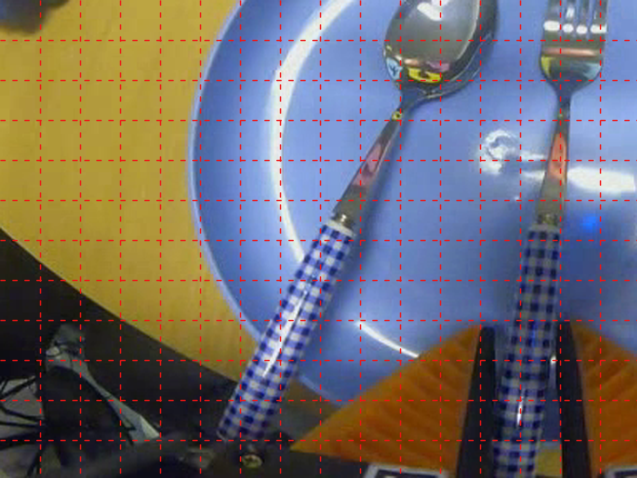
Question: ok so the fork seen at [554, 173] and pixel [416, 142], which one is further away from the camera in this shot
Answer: pixel [416, 142]

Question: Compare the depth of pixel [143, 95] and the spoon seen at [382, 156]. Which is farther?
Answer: pixel [143, 95]

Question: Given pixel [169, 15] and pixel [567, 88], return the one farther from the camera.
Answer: pixel [169, 15]

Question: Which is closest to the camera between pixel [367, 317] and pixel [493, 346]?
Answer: pixel [493, 346]

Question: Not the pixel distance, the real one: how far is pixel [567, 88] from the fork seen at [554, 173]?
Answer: 0.034 m

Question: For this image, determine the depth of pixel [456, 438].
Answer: 0.098 m

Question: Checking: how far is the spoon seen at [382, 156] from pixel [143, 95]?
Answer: 0.136 m

